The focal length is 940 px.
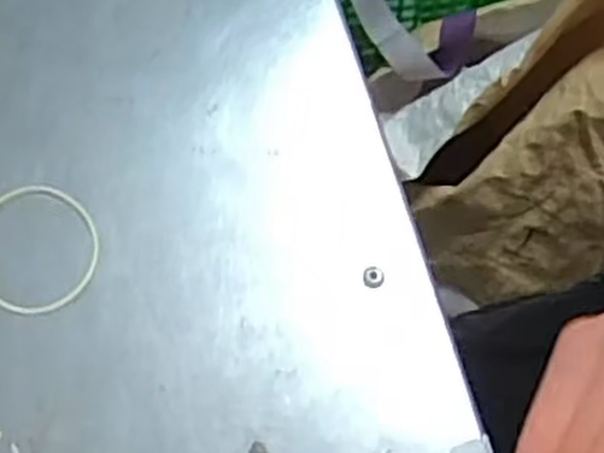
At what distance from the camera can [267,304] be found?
382mm

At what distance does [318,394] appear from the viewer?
0.367 m

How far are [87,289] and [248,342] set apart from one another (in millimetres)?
70

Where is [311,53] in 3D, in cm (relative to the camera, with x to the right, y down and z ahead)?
(0.4, -8.0, 43.9)

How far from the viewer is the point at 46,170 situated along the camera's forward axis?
411mm

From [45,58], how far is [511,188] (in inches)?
16.30

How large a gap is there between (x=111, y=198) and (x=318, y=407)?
127 millimetres

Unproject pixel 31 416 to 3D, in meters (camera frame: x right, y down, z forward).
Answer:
(-0.105, 0.074, 0.363)

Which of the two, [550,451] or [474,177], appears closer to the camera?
[550,451]

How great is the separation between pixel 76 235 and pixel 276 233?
0.274ft

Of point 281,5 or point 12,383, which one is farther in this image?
point 281,5

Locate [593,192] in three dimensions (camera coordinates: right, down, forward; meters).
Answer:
(0.218, -0.025, 0.706)

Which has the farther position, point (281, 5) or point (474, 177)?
point (474, 177)

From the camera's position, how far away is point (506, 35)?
814mm

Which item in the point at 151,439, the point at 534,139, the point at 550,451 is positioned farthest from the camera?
the point at 534,139

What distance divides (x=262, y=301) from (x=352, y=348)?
4.1 cm

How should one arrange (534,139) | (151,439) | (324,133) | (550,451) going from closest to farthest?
(550,451) < (151,439) < (324,133) < (534,139)

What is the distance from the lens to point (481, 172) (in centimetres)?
74.8

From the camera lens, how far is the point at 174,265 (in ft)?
1.274

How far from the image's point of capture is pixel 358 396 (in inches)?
14.44

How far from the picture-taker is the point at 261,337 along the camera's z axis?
0.375 meters

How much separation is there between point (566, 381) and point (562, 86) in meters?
0.513

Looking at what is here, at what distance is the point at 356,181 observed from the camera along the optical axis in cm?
40.7
